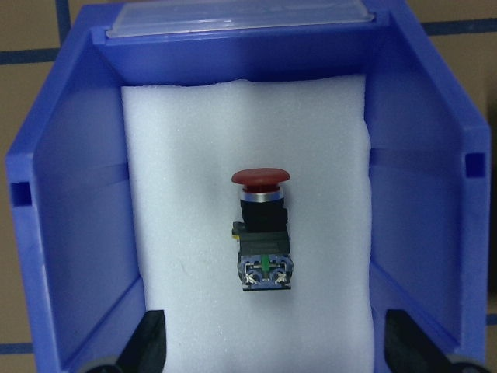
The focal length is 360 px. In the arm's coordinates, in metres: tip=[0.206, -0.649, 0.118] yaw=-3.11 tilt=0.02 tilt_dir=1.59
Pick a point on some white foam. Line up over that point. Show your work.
White foam: pixel (178, 170)
Spot straight below the gripper: (269, 260)
Error right in the picture: about -0.063 m
Error up in the picture: about 0.058 m
Picture right, in the arm's axes = (cos(yaw), sin(yaw)) = (cos(-3.11), sin(-3.11)) = (-1.000, -0.032)
Picture up, in the arm's axes = (-sin(yaw), cos(yaw)) = (0.032, -1.000)
Move = error right * picture right + error up * picture up = -0.063 * (-1.000, -0.032) + 0.058 * (0.032, -1.000) = (0.065, -0.056) m
Target = tip + move = (0.206, -0.649) + (0.065, -0.056) = (0.271, -0.705) m
Length of the move = sqrt(0.065^2 + (-0.056)^2) = 0.086 m
Lined up before moving (within 0.02 m)? 0.086 >= 0.02, so no
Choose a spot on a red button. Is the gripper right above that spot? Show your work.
Red button: pixel (263, 225)
Spot straight below the gripper: (269, 260)
Error right in the picture: about -0.003 m
Error up in the picture: about 0.023 m
Picture right, in the arm's axes = (cos(yaw), sin(yaw)) = (cos(-3.11), sin(-3.11)) = (-1.000, -0.032)
Picture up, in the arm's axes = (-sin(yaw), cos(yaw)) = (0.032, -1.000)
Move = error right * picture right + error up * picture up = -0.003 * (-1.000, -0.032) + 0.023 * (0.032, -1.000) = (0.004, -0.023) m
Target = tip + move = (0.206, -0.649) + (0.004, -0.023) = (0.210, -0.672) m
Length of the move = sqrt(0.004^2 + (-0.023)^2) = 0.023 m
Lined up (within 0.02 m)? 0.023 >= 0.02, so no
